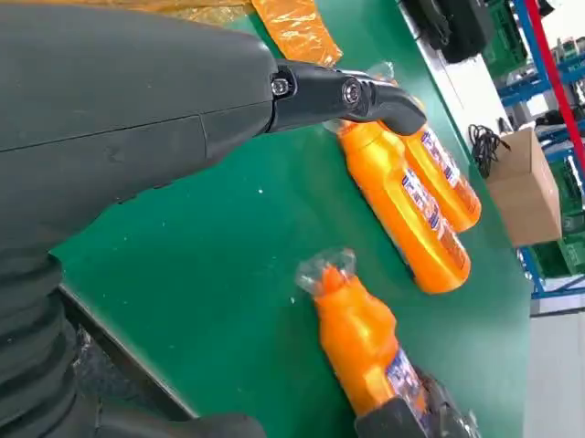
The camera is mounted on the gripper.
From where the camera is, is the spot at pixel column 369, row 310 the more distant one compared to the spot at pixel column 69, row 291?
yes

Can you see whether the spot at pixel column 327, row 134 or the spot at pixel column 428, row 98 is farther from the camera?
the spot at pixel column 428, row 98

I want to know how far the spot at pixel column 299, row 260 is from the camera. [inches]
roughly 15.2 inches

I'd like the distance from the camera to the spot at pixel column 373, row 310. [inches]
roughly 13.7 inches

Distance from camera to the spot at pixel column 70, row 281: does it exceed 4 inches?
yes

